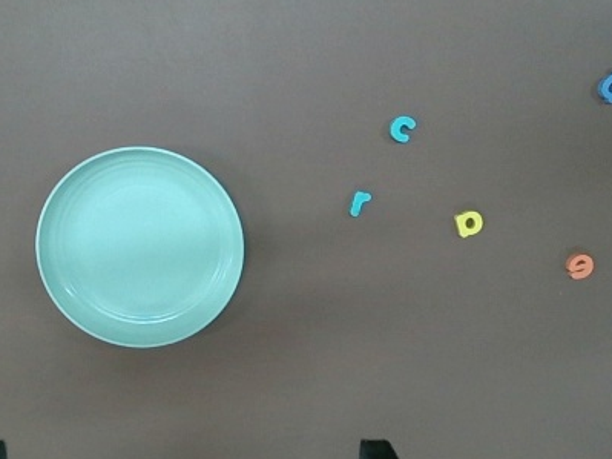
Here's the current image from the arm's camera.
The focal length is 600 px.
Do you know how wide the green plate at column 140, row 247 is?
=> Roughly 19.9 cm.
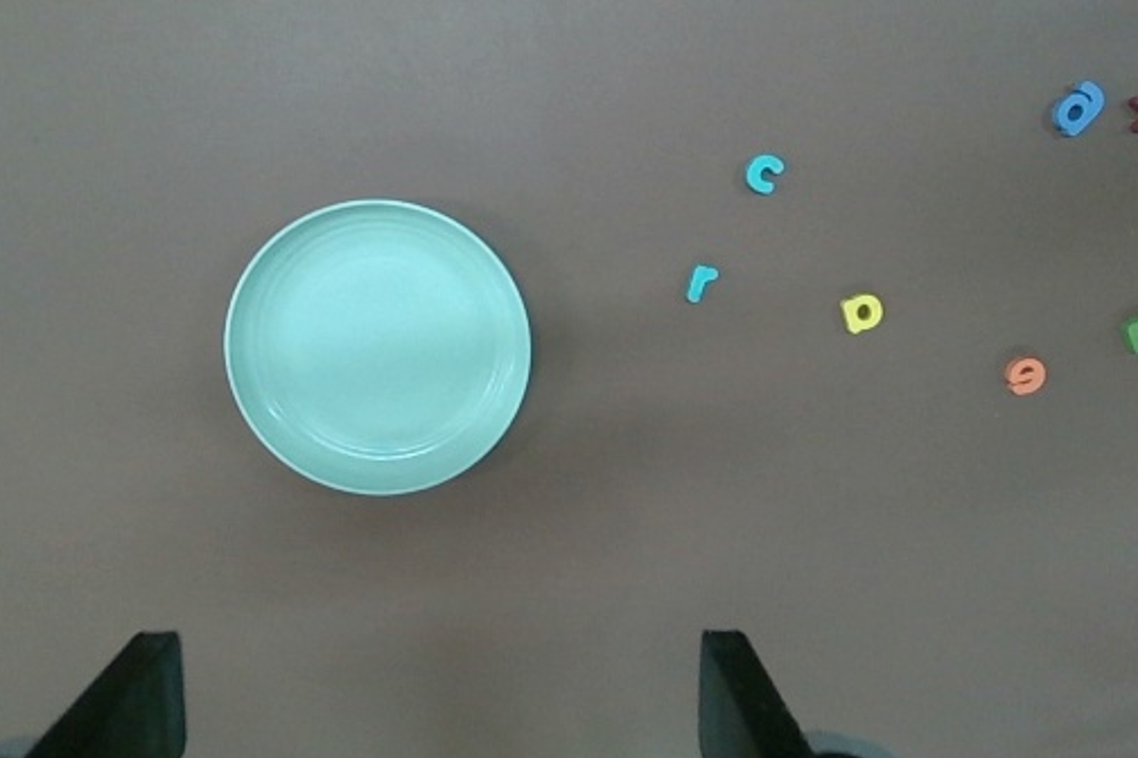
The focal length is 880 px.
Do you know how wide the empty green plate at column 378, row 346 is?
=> Roughly 19.9 cm.
